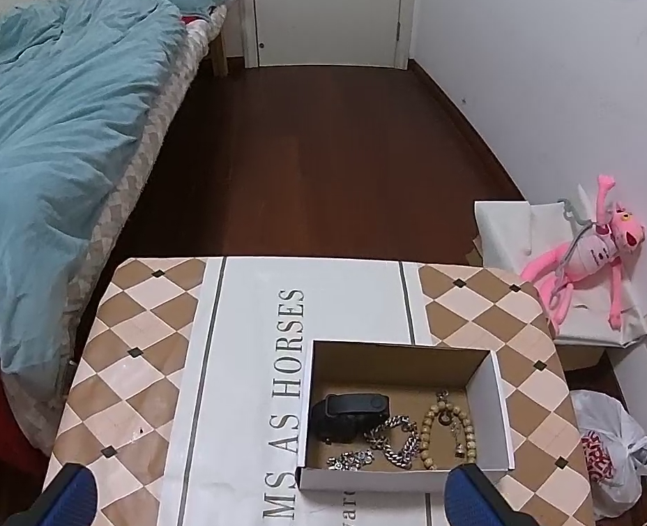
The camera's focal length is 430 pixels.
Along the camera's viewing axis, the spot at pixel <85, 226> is 21.2in out.
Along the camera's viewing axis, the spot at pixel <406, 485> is 12.6in out.
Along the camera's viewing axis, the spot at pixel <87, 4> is 52.5in out.
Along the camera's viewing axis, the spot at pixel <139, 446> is 14.2in out.
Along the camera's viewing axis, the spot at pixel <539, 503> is 13.4in out.
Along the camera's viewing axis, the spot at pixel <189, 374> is 16.6in out.
